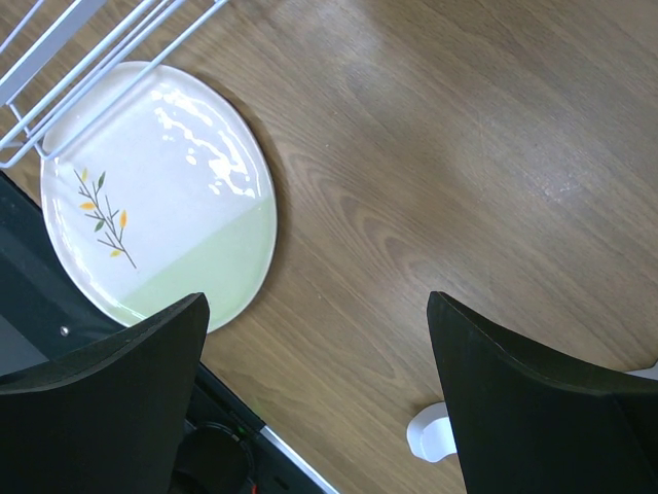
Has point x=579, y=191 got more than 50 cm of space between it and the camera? no
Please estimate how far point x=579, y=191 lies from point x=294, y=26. Straight line: 20.6 cm.
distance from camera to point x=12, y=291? Around 38.3 cm.
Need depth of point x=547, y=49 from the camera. Roughly 22.7 cm.
